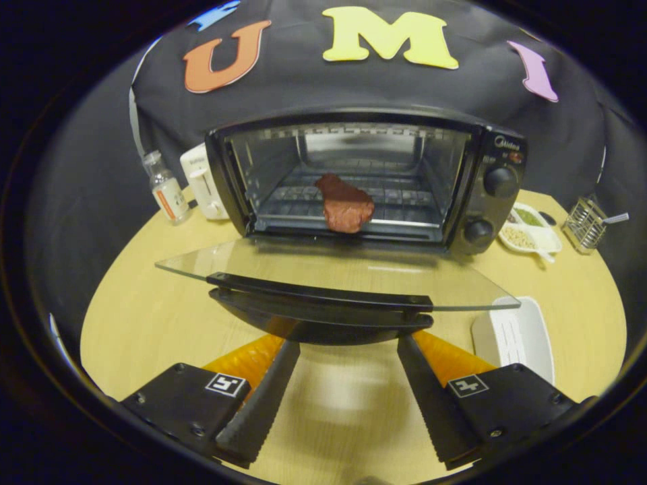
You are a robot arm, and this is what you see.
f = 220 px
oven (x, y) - [362, 178]
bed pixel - bed not found
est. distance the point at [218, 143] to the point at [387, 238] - 24.4 cm
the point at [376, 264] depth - 27.5 cm
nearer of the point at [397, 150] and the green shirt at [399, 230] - green shirt not visible
